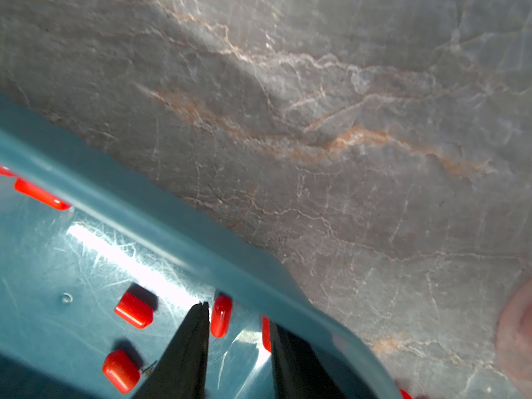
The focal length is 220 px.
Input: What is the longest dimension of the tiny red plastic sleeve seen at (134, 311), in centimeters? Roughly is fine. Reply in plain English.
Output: The object referred to as the tiny red plastic sleeve seen at (134, 311) is roughly 2 centimeters long.
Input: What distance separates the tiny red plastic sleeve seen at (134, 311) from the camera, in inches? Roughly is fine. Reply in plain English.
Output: From where the picture was taken, the tiny red plastic sleeve seen at (134, 311) is about 4 inches away.
